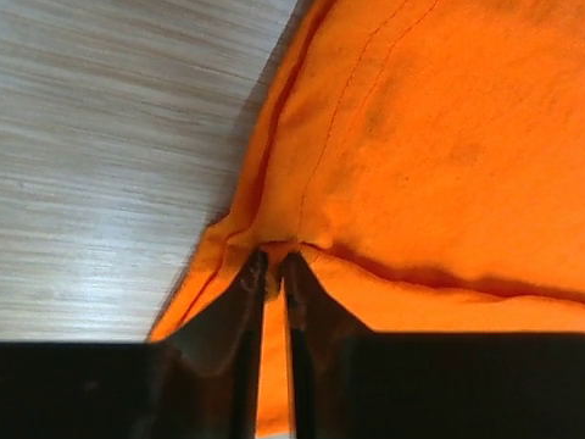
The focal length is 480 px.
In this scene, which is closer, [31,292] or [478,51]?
[478,51]

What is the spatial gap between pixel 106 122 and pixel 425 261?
0.118 meters

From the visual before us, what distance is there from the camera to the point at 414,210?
15.2 cm

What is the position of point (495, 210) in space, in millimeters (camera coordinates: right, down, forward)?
(68, -3, 161)

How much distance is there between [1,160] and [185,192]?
0.142 ft

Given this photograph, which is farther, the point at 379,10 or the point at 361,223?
the point at 361,223

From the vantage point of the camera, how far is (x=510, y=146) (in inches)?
5.58

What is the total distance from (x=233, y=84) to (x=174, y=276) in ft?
0.228

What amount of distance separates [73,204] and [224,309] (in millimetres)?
55

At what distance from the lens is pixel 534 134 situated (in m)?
0.140

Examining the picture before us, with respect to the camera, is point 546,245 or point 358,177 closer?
point 358,177

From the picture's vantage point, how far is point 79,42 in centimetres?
9.3

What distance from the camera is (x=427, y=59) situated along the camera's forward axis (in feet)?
0.376

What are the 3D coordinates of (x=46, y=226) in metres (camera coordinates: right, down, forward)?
(-0.065, 0.002, 0.125)

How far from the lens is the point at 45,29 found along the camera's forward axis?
90 millimetres

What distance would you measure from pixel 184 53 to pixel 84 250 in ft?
0.218

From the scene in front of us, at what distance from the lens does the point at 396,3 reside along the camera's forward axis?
0.335ft

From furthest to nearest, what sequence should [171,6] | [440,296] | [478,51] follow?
[440,296]
[478,51]
[171,6]

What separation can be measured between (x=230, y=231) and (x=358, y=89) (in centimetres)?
5.4

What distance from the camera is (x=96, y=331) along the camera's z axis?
0.163m

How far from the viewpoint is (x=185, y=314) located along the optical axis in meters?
0.164

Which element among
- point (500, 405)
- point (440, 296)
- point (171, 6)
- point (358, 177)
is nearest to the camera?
point (500, 405)

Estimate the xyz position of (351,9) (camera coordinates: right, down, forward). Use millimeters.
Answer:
(13, -45, 100)
